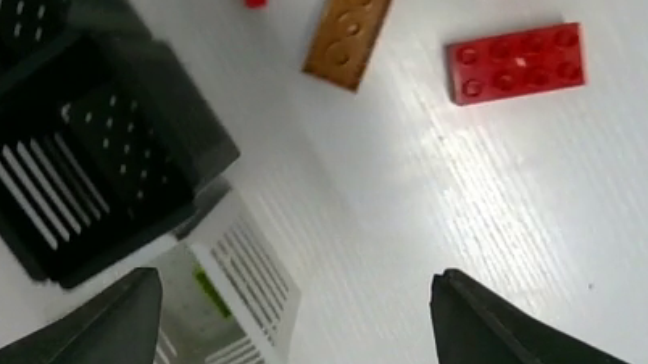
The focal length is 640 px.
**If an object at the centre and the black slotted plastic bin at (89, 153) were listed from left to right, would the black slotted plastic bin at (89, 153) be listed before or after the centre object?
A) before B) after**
A

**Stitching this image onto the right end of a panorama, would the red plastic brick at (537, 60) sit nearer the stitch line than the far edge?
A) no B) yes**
A

